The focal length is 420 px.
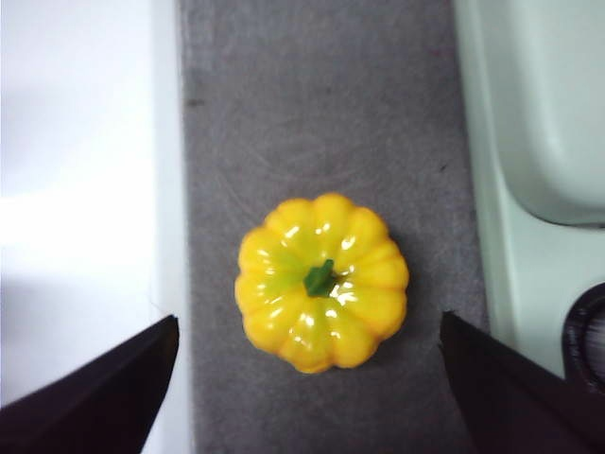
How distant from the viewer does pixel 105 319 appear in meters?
0.23

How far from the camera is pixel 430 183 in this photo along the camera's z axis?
9.30 inches

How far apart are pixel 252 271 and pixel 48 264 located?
125 mm

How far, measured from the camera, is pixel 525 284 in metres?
0.17

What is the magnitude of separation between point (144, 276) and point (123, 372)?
14.6cm

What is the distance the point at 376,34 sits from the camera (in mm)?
248

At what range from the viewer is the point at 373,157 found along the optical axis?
238 millimetres

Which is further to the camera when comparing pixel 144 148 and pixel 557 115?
pixel 144 148

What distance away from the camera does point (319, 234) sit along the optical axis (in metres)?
0.18

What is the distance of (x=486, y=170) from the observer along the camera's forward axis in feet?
0.62

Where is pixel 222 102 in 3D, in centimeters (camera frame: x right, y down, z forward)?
(-4.9, -6.9, 24.1)

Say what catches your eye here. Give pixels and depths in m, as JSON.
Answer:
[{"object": "grey desk", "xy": [312, 113], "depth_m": 0.240}, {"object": "pumpkin", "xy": [321, 280], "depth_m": 0.166}]

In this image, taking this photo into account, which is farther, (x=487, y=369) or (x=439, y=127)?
(x=439, y=127)

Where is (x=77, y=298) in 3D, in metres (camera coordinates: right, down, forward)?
(-0.123, 0.039, 0.227)

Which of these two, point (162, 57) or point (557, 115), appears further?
point (162, 57)

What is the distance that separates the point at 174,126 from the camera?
0.24m

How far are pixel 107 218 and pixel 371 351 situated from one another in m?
0.16
